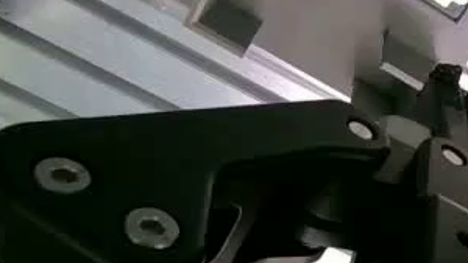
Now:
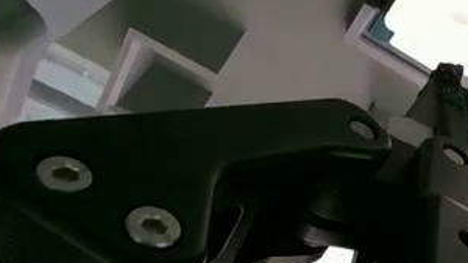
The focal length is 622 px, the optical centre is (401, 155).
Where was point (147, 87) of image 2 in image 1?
[217, 13]
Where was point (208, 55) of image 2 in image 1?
out of view
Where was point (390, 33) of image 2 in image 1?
out of view
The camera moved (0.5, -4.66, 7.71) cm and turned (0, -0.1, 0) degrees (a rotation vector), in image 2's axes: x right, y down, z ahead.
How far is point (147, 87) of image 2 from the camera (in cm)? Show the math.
Same point in image 1: (217, 13)
Lens distortion: small
Without the rotation = (217, 13) rotated by (0, 0.1, 0) degrees = (218, 13)
Shift in y = 13 - 87 = -74 px
Pixels from centre = 13 - 155 = -142 px
Depth = (focal length × move down - pixels from centre × move ahead) / shift = (622 × (-4.66) - (-142) × 7.71) / (-74) = (-2898.52 - (-1094.82)) / (-74) = -1803.7 / (-74) = 24.4 cm
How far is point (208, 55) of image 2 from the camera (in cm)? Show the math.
Same point in image 1: out of view, so can't triangulate
Estimated depth ≈ 22.4 cm
